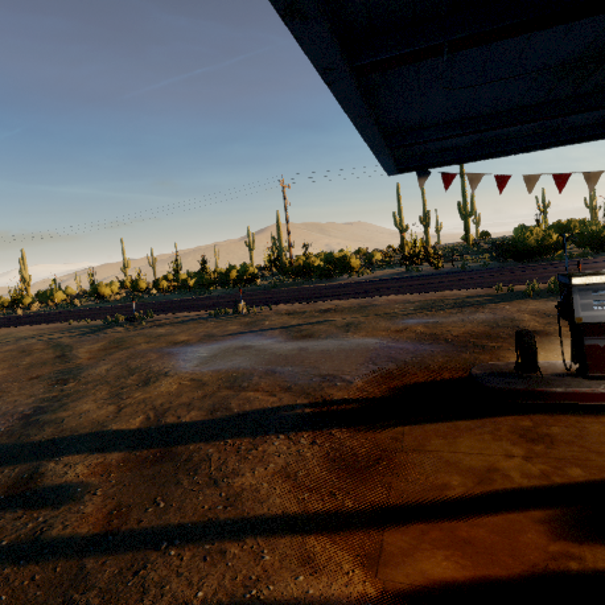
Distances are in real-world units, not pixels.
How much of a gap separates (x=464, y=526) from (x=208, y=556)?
2.25 meters

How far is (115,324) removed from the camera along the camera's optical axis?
66.9 ft

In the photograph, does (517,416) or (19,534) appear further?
(517,416)

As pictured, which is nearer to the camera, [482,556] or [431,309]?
[482,556]

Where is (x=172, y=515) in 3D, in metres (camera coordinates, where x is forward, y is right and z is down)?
(4.39, -1.36, 2.19)

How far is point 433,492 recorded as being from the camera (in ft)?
14.8

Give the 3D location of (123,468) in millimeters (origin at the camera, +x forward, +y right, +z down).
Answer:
(5517, -2385, 2180)

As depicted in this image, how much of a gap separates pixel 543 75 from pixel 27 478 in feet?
27.2

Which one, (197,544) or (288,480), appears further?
(288,480)

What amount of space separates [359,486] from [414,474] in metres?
0.68

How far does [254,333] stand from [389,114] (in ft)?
30.4

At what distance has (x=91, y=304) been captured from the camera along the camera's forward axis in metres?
38.0

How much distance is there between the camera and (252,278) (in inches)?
1295

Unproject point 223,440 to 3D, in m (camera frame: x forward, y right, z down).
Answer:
(6.05, -1.15, 1.95)

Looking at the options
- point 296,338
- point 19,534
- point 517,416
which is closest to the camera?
point 19,534

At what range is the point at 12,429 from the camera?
728cm

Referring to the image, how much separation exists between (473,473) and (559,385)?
265 cm

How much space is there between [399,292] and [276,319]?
19.0ft

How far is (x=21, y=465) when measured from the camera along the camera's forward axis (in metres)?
5.86

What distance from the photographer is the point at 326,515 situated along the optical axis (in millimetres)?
4247

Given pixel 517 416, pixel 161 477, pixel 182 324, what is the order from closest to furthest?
1. pixel 161 477
2. pixel 517 416
3. pixel 182 324

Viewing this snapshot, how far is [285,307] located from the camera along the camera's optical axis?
61.8 ft

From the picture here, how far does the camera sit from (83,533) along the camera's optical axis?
419 cm
